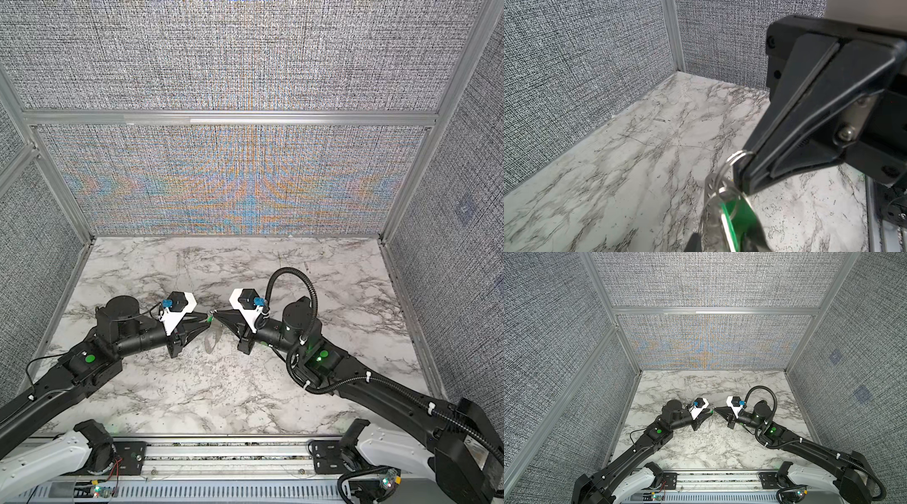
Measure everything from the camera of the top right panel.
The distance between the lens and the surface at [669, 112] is 630 mm.
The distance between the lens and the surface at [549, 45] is 502 mm.
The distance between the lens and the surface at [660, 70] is 825 mm.
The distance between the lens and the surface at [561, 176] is 476 mm.
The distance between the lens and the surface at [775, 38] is 123 mm.
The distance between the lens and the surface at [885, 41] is 81 mm.
